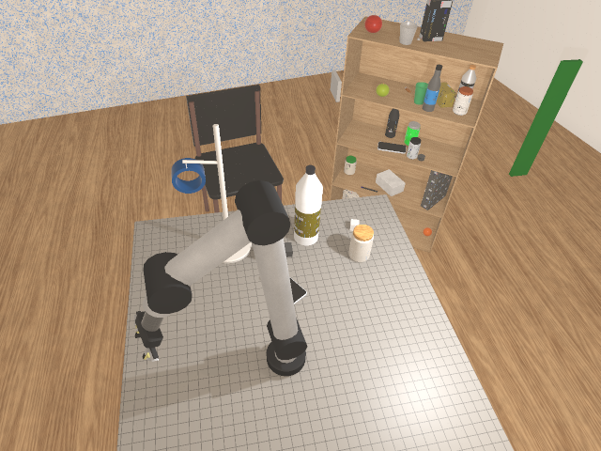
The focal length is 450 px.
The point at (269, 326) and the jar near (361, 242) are 1.5 ft apart.
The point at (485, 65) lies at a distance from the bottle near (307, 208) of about 3.8 ft.
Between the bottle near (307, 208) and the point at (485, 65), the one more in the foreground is the bottle near (307, 208).
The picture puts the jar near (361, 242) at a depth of 4.9 ft.
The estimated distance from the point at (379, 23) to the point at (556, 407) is 6.7 ft.
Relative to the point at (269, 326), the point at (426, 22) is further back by 3.0 ft.
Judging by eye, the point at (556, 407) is 7.2 ft from the camera.
